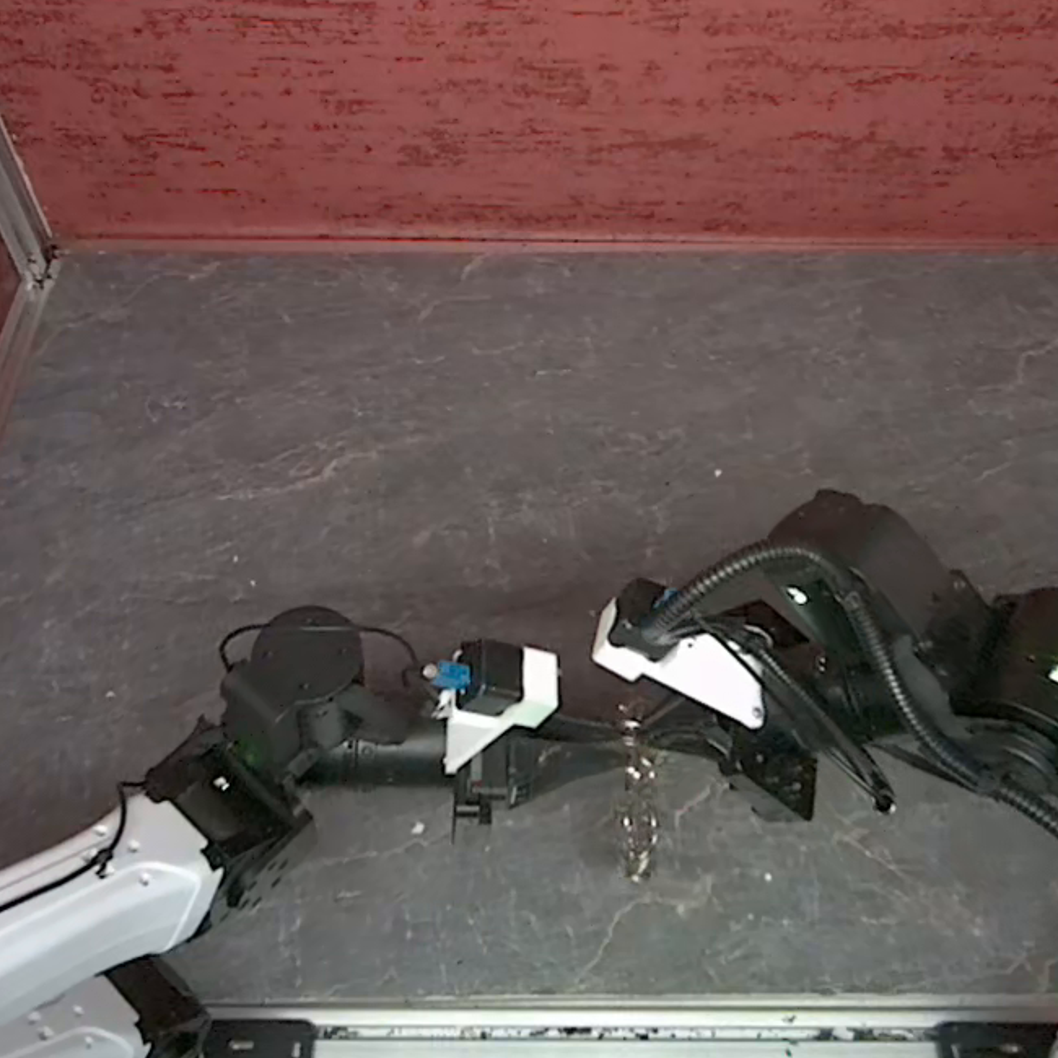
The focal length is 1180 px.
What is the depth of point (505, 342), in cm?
116.2
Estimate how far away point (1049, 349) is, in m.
1.16
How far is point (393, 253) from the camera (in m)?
1.25
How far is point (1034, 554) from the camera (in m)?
1.02
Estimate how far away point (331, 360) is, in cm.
114.6
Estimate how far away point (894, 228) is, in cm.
126.0
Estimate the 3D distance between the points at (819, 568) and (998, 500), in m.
0.61
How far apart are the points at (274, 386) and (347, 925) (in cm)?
49.4
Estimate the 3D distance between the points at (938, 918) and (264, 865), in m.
0.49
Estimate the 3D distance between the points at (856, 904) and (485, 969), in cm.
26.3
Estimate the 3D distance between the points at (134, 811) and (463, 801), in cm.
16.9
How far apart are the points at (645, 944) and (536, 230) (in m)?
0.71
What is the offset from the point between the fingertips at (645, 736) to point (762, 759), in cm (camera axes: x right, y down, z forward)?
5.2, -1.7, -9.0
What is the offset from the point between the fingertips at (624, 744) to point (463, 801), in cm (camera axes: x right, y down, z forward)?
-9.1, 1.3, -5.6
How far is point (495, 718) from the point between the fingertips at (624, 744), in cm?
11.5
